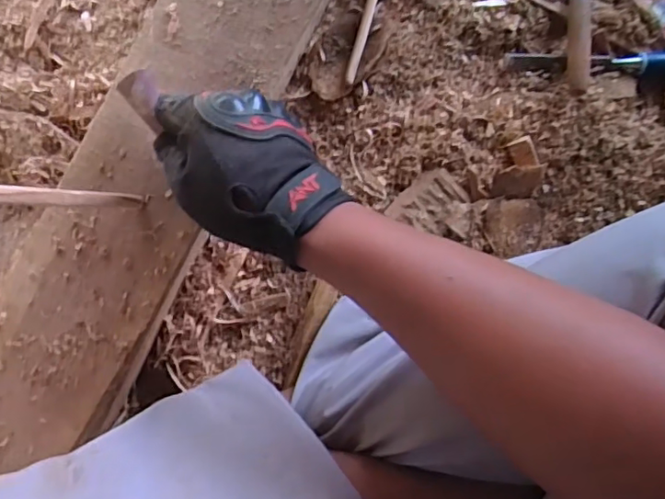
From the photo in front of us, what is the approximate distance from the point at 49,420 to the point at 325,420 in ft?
0.716

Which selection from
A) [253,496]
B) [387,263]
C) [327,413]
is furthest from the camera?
[327,413]

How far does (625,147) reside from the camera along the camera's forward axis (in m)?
0.517

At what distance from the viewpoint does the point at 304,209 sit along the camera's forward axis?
33.2 cm

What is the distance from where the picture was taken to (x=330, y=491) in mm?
386

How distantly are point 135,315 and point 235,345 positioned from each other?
0.097 m

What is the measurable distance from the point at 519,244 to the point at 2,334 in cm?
44.1

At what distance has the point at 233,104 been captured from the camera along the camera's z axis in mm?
359

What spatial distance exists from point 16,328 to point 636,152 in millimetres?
556

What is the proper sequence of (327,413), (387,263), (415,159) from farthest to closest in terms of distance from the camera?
1. (415,159)
2. (327,413)
3. (387,263)

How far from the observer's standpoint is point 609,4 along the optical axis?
1.723 feet

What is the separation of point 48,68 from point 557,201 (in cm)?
50.3

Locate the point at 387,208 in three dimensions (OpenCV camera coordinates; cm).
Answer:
(5.0, -3.8, 51.4)

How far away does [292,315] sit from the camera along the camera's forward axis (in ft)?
1.691

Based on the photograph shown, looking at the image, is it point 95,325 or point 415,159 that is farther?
point 415,159

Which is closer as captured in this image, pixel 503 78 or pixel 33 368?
pixel 33 368

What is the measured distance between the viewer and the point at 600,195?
52.2 centimetres

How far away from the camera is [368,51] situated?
0.502m

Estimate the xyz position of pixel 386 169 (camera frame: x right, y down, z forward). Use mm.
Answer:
(49, -73, 513)

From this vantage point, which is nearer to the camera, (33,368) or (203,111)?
(203,111)

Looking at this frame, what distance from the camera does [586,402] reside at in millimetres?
271

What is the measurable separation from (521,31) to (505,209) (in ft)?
0.554

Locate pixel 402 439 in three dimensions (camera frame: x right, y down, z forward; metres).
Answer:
(0.048, 0.128, 0.401)
